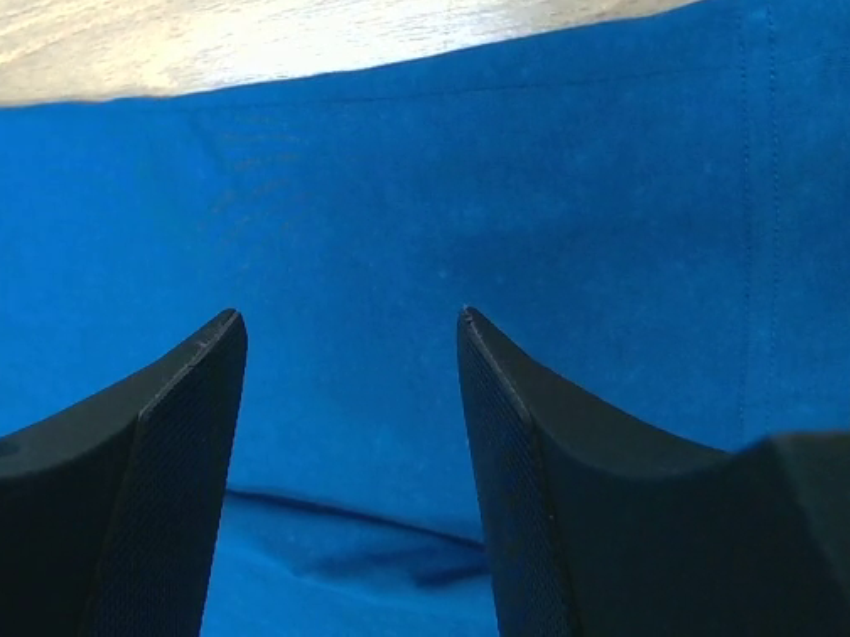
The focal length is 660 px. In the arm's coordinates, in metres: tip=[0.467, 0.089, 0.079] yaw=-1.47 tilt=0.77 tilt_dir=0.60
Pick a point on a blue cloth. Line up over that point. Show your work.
Blue cloth: pixel (641, 189)
Where the gripper would land: (437, 260)
Error right in the image ~ 0.057 m
Error up in the image ~ 0.024 m
Image right, in the arm's axes = (cos(yaw), sin(yaw)) = (cos(-1.47), sin(-1.47)) = (0.101, -0.995)
Image up, in the arm's axes = (-sin(yaw), cos(yaw)) = (0.995, 0.101)
Move = error right * image right + error up * image up = 0.057 * (0.101, -0.995) + 0.024 * (0.995, 0.101) = (0.030, -0.054) m
Target = tip + move = (0.467, 0.089) + (0.030, -0.054) = (0.497, 0.035) m
Length of the move = sqrt(0.030**2 + (-0.054)**2) = 0.062 m
Lined up before the move (within 0.02 m)? 0.062 >= 0.02, so no
